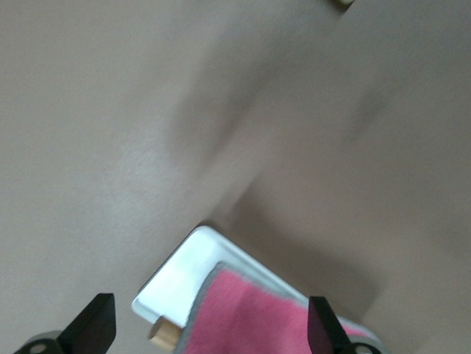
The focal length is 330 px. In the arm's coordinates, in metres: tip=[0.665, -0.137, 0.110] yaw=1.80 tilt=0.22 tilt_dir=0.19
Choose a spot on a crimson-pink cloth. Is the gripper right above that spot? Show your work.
Crimson-pink cloth: at (251, 344)
Spot straight below the gripper: (221, 223)
Gap right in the picture ≈ 0.021 m
Gap up in the picture ≈ -0.043 m
Picture right, in the arm's axes = (cos(yaw), sin(yaw)) = (cos(1.80), sin(1.80)) = (-0.227, 0.974)
Picture up, in the arm's axes = (-sin(yaw), cos(yaw)) = (-0.974, -0.227)
Move = gap right × picture right + gap up × picture up = 0.021 × (-0.227, 0.974) + (-0.043) × (-0.974, -0.227) = (0.037, 0.030) m
Target = tip + move = (0.665, -0.137) + (0.037, 0.030) = (0.702, -0.107) m
Length of the move = √(0.037² + 0.030²) = 0.048 m
Lined up (within 0.02 m)? 0.048 ≥ 0.02, so no
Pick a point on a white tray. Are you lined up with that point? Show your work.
White tray: at (183, 275)
Spot straight below the gripper: (221, 223)
Gap right in the picture ≈ -0.034 m
Gap up in the picture ≈ -0.045 m
Picture right, in the arm's axes = (cos(yaw), sin(yaw)) = (cos(1.80), sin(1.80)) = (-0.227, 0.974)
Picture up, in the arm's axes = (-sin(yaw), cos(yaw)) = (-0.974, -0.227)
Move = gap right × picture right + gap up × picture up = -0.034 × (-0.227, 0.974) + (-0.045) × (-0.974, -0.227) = (0.052, -0.023) m
Target = tip + move = (0.665, -0.137) + (0.052, -0.023) = (0.717, -0.160) m
Length of the move = √(0.052² + (-0.023)²) = 0.057 m
Lined up (within 0.02 m)? 0.057 ≥ 0.02, so no
